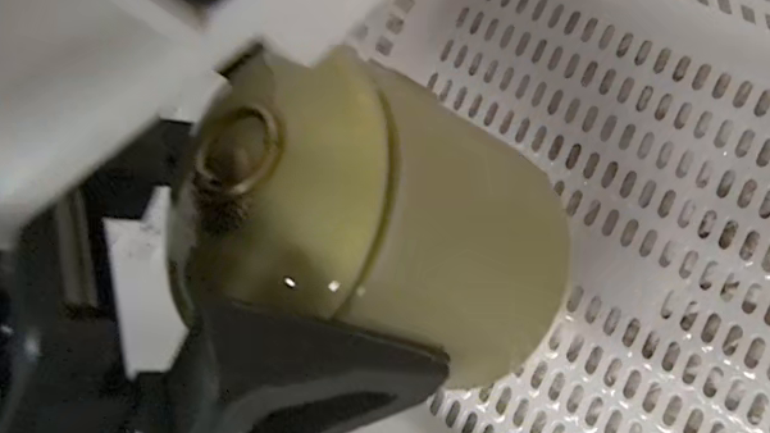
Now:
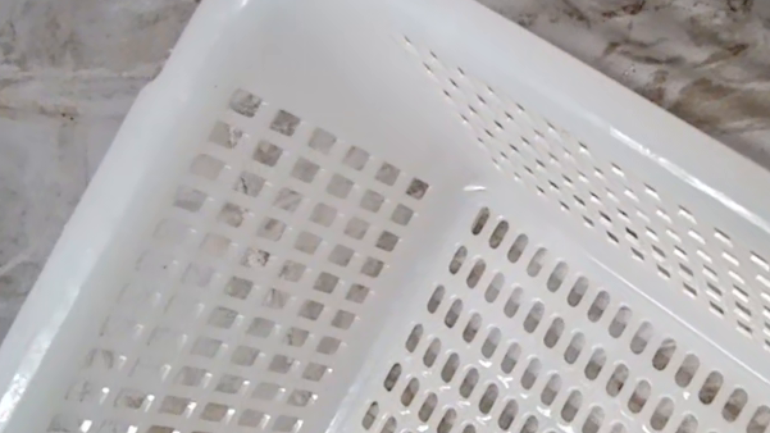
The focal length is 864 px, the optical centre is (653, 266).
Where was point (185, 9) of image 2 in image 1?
out of view
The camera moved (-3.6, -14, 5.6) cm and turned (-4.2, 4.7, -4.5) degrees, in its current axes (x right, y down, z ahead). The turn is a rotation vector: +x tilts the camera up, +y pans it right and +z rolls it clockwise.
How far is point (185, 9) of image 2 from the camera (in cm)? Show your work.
In image 1: out of view, so can't triangulate
Depth by eye ≈ 38.8 cm
